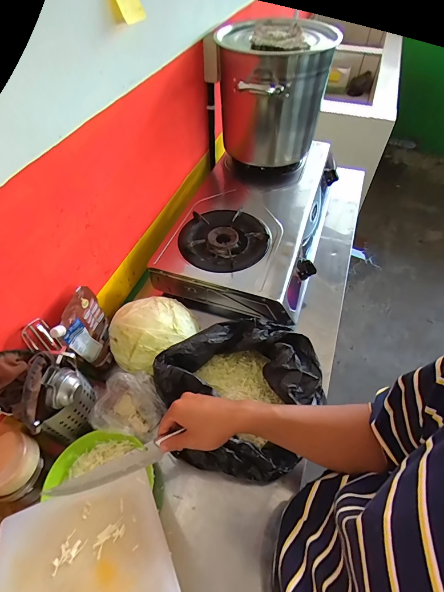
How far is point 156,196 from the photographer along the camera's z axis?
0.822 meters

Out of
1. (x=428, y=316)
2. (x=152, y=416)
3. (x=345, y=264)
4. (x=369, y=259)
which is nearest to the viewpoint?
(x=152, y=416)

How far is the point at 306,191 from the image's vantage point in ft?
3.062

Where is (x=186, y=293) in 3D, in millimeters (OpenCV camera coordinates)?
(-85, -6, 774)

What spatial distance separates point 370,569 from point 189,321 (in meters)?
0.501

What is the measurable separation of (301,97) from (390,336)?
4.134 feet

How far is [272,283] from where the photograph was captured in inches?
28.14

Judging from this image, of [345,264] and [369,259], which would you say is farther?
[369,259]

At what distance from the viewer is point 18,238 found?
1.556 feet

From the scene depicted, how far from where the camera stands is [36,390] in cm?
44.2

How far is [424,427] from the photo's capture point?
0.321 meters

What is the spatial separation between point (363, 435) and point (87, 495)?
16.20 inches

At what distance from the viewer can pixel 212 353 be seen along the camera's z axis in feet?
2.050

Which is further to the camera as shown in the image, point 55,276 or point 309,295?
point 309,295

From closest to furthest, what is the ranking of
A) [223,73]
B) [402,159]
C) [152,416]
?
[152,416], [223,73], [402,159]

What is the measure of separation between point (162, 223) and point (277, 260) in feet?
1.124

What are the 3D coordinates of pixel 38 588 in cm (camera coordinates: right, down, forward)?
(-22.0, 35.1, 38.3)

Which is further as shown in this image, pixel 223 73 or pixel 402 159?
pixel 402 159

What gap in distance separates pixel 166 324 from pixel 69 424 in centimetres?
23.9

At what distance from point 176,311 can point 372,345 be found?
1.253 metres

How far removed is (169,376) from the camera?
551 mm

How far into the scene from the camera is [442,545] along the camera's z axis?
0.203 metres

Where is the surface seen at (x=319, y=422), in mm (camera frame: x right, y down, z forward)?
(133, 172, 435)
